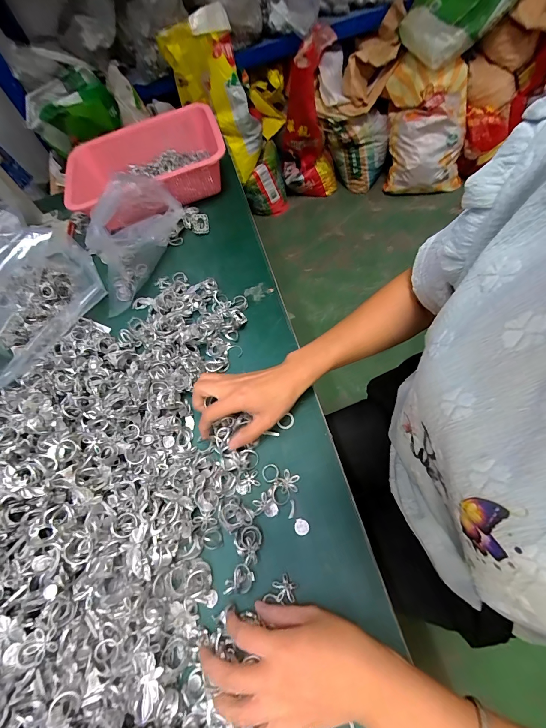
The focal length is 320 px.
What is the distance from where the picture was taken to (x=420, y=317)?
1.319 feet

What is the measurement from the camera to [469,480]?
0.210 metres

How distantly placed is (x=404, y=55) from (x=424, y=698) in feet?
6.683

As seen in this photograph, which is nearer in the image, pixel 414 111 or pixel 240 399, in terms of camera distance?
pixel 240 399

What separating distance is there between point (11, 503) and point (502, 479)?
43.9 cm

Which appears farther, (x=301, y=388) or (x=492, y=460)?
(x=301, y=388)

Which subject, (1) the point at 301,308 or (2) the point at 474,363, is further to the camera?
(1) the point at 301,308

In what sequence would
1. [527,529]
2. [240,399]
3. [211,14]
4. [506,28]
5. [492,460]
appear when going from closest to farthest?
1. [527,529]
2. [492,460]
3. [240,399]
4. [211,14]
5. [506,28]

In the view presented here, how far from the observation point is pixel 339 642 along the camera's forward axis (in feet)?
0.824

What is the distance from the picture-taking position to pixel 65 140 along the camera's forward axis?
131.7 cm

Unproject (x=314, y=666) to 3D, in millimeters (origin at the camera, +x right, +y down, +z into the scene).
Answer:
(31, 227, 240)

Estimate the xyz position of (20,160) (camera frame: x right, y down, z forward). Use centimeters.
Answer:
(-121.7, -97.9, 154.2)

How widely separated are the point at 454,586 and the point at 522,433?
0.941 ft

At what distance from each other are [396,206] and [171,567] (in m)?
1.798

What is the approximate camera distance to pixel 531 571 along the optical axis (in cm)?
17.8

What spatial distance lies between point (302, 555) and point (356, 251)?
1.582 metres

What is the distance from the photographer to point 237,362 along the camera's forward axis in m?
0.453

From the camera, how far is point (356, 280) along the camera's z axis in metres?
1.470

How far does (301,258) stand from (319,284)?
0.318 metres

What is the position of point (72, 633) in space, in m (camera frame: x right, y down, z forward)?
(-0.184, 0.247, 0.293)

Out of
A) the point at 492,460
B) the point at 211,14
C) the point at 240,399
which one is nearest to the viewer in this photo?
the point at 492,460

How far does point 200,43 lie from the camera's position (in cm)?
115.6

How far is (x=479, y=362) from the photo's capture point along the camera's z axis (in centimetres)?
21.1
